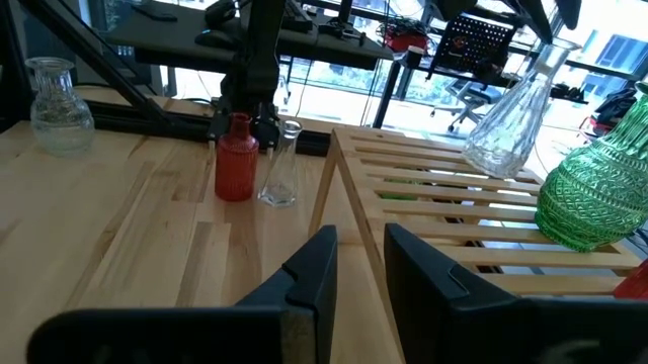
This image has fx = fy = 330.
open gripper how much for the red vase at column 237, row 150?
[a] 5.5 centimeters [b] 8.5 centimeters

a

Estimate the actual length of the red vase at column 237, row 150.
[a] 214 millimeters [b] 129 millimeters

b

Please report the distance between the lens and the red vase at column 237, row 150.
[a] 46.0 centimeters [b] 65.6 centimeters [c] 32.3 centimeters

a

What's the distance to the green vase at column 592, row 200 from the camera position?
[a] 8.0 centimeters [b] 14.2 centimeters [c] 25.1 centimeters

c

